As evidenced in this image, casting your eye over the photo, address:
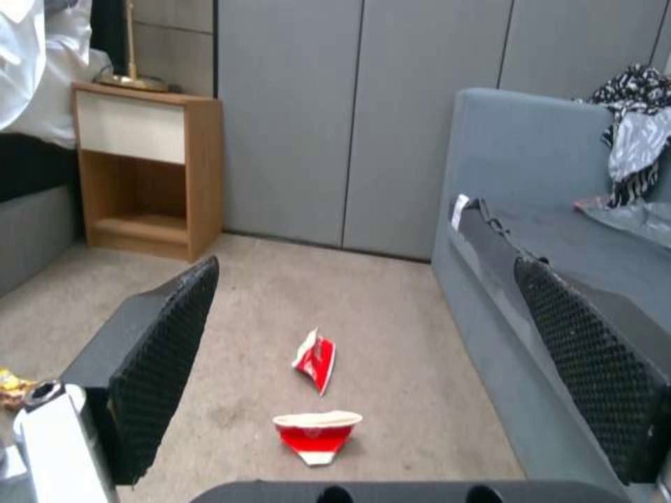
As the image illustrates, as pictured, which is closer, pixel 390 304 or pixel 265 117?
pixel 390 304

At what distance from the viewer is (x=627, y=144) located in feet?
4.037

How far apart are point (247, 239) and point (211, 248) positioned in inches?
7.37

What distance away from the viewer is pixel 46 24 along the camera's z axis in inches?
41.58

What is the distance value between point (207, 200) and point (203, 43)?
0.490 metres

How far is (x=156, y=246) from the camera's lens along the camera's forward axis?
4.420 feet

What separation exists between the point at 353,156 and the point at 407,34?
0.432m

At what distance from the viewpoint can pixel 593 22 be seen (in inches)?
52.27

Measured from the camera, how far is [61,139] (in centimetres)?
110.8

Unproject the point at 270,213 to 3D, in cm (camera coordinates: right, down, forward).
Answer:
(-30.8, -13.4, 164.0)

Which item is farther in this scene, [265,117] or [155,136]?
[265,117]

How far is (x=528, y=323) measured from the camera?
2.307ft

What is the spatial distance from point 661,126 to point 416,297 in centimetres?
96.3

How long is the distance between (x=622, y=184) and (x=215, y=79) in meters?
1.615

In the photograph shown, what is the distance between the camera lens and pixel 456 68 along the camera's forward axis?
4.569 feet

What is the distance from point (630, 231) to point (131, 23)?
1800 mm

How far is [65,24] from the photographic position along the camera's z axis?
111.6 cm

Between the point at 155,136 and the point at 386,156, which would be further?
the point at 386,156

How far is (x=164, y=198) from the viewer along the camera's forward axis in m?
1.564

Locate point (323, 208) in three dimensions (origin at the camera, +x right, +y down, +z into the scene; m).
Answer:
(-0.053, -0.150, 1.617)

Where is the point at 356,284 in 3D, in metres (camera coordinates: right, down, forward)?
(0.085, 0.100, 1.348)
